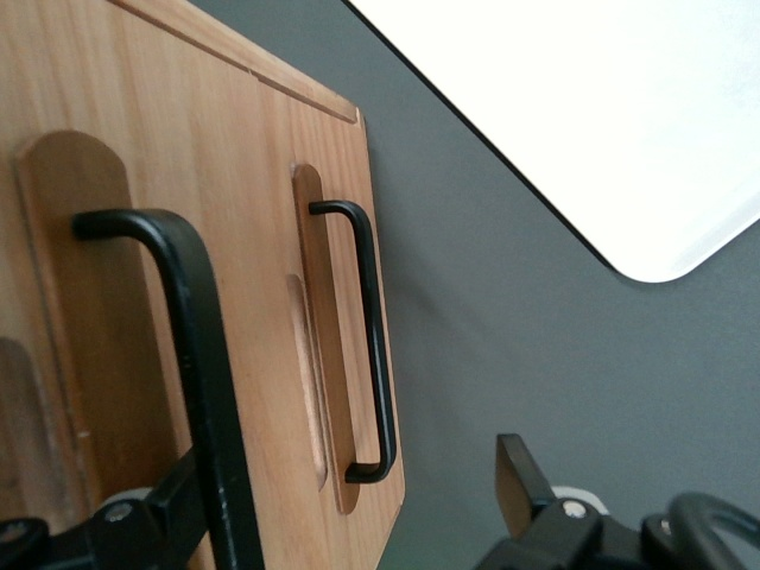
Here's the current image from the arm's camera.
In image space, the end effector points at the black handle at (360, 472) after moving down.
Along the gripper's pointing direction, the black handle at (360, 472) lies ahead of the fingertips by 11.2 centimetres.
